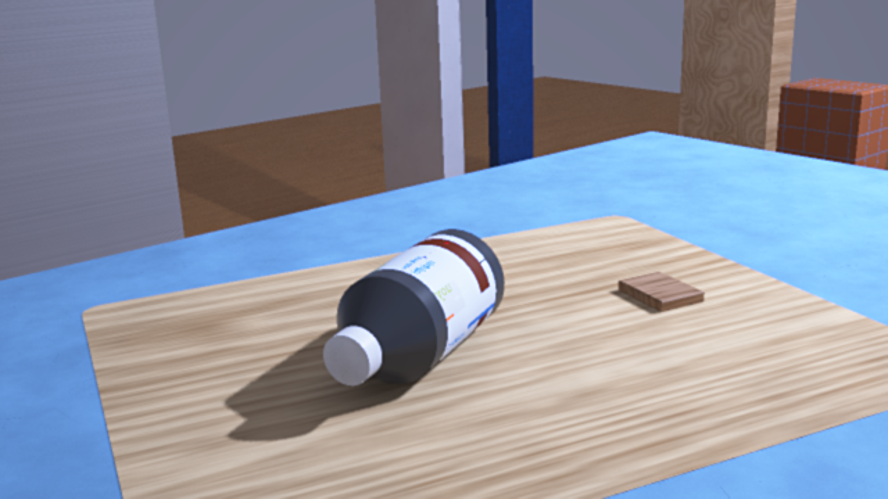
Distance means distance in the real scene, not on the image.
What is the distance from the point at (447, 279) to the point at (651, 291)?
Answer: 17.9 cm
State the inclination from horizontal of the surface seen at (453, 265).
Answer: 37 degrees
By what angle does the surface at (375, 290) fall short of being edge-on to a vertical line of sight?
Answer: 53 degrees
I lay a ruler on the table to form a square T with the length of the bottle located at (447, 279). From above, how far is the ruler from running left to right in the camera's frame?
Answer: 27 degrees
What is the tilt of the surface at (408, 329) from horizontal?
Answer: 71 degrees
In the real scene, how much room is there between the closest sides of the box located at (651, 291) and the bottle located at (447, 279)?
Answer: 11.0 cm
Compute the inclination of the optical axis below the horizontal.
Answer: 18 degrees
